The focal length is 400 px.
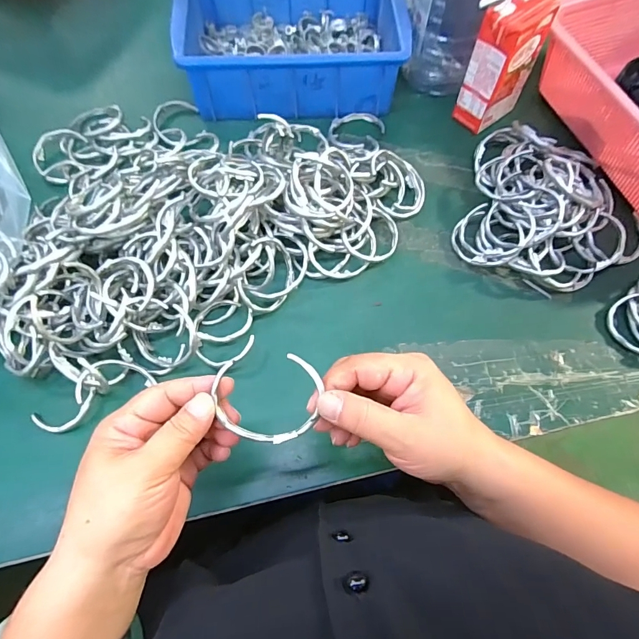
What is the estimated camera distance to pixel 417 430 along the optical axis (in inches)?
8.56

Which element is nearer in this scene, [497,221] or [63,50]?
[497,221]

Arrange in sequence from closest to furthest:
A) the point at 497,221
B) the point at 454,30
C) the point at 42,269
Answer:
the point at 42,269 → the point at 497,221 → the point at 454,30

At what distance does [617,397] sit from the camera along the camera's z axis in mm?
344

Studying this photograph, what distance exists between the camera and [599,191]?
1.326ft

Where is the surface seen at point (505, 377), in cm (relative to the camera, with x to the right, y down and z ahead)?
(16.6, 5.3, 34.9)

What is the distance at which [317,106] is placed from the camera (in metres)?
0.477

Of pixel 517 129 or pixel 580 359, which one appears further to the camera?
pixel 517 129

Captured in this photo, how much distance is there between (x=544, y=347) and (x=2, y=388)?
47.9 cm

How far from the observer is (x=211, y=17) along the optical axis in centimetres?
52.9

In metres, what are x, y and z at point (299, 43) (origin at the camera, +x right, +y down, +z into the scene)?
(-0.022, -0.325, 0.509)

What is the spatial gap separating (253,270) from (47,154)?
27.8 centimetres

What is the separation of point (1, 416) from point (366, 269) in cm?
34.0

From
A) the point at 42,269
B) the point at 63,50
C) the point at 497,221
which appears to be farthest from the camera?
the point at 63,50

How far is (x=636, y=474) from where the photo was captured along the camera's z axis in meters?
0.989

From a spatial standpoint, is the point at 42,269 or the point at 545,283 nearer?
the point at 42,269

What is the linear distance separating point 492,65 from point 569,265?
21.5cm

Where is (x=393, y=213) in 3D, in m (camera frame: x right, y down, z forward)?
(0.076, -0.106, 0.419)

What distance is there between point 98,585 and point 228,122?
1.539ft

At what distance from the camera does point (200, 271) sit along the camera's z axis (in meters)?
0.352

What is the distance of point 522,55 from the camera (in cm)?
42.5

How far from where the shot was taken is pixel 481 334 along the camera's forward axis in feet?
1.225

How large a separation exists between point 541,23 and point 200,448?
492 mm
